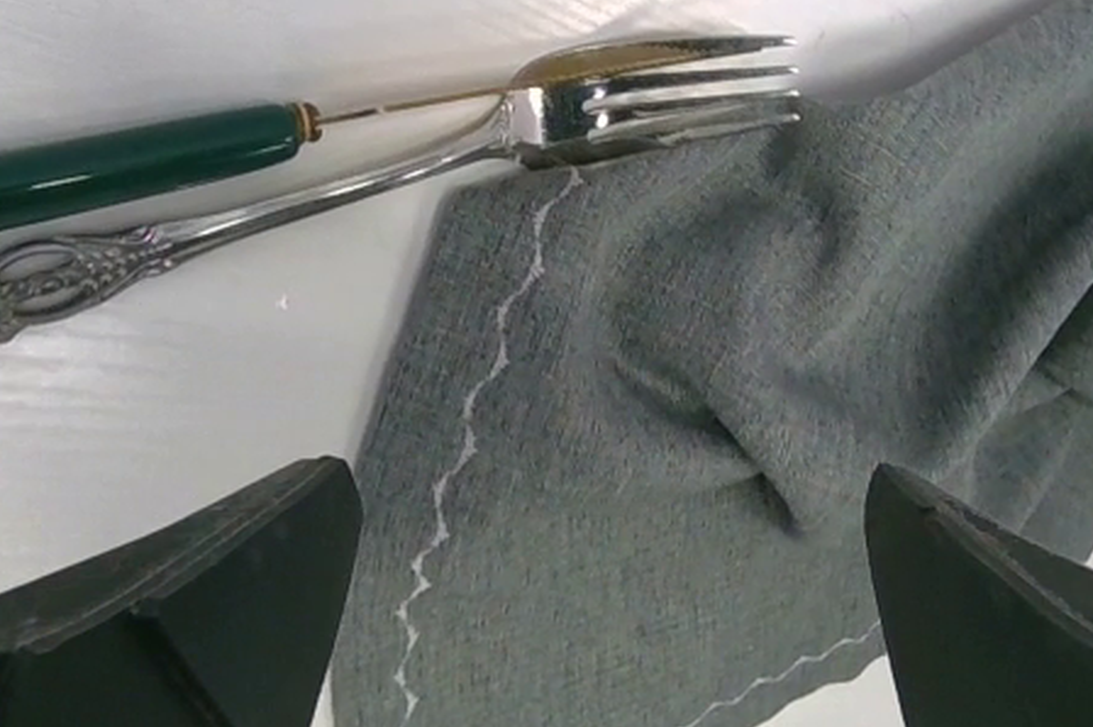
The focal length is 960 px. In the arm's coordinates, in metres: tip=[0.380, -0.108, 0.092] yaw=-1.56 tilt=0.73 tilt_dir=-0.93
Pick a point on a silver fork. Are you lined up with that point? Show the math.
Silver fork: at (596, 115)
Spot straight below the gripper: (393, 296)
Offset right in the picture ≈ 0.049 m
Offset up in the picture ≈ 0.034 m
Picture right, in the arm's axes = (cos(yaw), sin(yaw)) = (cos(-1.56), sin(-1.56)) = (0.011, -1.000)
Picture up, in the arm's axes = (-sin(yaw), cos(yaw)) = (1.000, 0.011)
Move = offset right × picture right + offset up × picture up = 0.049 × (0.011, -1.000) + 0.034 × (1.000, 0.011) = (0.035, -0.049) m
Target = tip + move = (0.380, -0.108) + (0.035, -0.049) = (0.415, -0.157) m
Distance to move = √(0.035² + (-0.049)²) = 0.060 m
Lined up (within 0.02 m)? 0.060 ≥ 0.02, so no
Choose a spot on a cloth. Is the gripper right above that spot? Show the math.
Cloth: at (986, 276)
Spot straight below the gripper: (393, 296)
Offset right in the picture ≈ 0.195 m
Offset up in the picture ≈ -0.036 m, ignoring height (the point only appears above the landing spot because of the viewpoint)
Picture right, in the arm's axes = (cos(yaw), sin(yaw)) = (cos(-1.56), sin(-1.56)) = (0.011, -1.000)
Picture up, in the arm's axes = (-sin(yaw), cos(yaw)) = (1.000, 0.011)
Move = offset right × picture right + offset up × picture up = 0.195 × (0.011, -1.000) + (-0.036) × (1.000, 0.011) = (-0.034, -0.195) m
Target = tip + move = (0.380, -0.108) + (-0.034, -0.195) = (0.346, -0.303) m
Distance to move = √((-0.034)² + (-0.195)²) = 0.198 m
Lined up (within 0.02 m)? 0.198 ≥ 0.02, so no
